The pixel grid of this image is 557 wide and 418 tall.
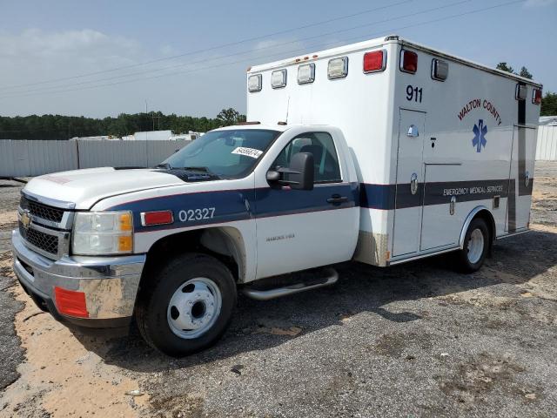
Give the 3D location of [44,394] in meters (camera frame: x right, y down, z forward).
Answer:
(-1.66, 1.32, 3.24)

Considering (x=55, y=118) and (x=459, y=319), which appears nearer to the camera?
(x=459, y=319)

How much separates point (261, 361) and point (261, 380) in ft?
0.99

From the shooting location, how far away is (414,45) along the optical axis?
495 cm

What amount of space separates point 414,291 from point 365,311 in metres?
1.08

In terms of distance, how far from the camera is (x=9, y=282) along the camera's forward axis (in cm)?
557

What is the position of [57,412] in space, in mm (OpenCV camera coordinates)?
(-1471, 1355, 3049)

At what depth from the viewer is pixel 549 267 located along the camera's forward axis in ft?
23.0

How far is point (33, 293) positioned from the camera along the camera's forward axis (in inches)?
140

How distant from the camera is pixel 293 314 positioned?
4.78 m

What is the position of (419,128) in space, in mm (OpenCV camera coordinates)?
(1603, -918, 5215)

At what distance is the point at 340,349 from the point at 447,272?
10.6 feet

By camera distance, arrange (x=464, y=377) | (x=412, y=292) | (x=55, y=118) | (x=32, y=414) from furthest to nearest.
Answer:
(x=55, y=118), (x=412, y=292), (x=464, y=377), (x=32, y=414)

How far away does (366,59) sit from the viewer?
4.86 meters

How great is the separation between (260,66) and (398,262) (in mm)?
3161

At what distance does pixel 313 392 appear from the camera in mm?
3316

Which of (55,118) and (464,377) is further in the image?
(55,118)

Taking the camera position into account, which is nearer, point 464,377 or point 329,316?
point 464,377

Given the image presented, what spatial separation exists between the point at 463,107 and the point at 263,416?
15.0 feet

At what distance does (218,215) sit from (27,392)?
188 cm

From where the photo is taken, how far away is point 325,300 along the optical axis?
5.23 m

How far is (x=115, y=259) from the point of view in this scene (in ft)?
10.7

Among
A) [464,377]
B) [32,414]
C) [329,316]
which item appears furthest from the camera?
[329,316]
